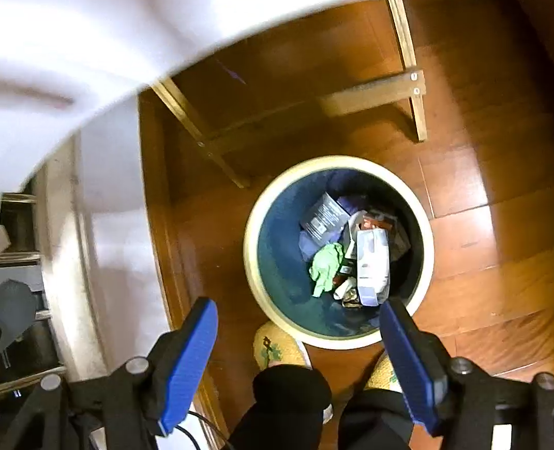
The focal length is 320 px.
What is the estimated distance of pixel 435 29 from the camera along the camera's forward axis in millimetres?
520

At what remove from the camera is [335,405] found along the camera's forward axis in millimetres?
634

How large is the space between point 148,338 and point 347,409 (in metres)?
0.44

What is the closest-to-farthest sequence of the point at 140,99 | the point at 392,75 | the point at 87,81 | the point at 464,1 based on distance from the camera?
the point at 87,81 → the point at 392,75 → the point at 464,1 → the point at 140,99

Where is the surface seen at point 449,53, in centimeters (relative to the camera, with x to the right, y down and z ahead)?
(35.1, -35.6, 51.4)

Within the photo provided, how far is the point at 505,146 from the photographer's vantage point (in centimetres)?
48.0

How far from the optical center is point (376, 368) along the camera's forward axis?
574mm

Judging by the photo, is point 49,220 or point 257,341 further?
point 257,341

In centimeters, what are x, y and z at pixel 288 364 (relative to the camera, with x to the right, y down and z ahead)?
(2.1, 28.1, 59.3)

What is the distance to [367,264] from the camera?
45.9cm

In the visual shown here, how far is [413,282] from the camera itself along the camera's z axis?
0.37 meters

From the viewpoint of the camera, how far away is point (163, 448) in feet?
1.82

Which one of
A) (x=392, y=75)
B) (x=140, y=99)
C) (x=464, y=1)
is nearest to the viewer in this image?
(x=392, y=75)

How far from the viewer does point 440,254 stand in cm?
54.0

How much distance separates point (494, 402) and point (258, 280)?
14.96 inches

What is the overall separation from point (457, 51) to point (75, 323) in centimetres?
93.1

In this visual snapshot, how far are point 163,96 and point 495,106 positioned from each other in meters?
0.62

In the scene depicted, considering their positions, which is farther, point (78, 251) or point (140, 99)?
point (140, 99)

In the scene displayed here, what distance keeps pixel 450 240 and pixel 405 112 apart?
26.6cm

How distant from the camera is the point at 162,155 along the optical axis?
793mm

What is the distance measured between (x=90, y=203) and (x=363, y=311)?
0.54 metres

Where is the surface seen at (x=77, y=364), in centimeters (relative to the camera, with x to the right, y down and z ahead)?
(-39.9, 27.5, 49.0)

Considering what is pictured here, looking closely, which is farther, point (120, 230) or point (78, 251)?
point (120, 230)
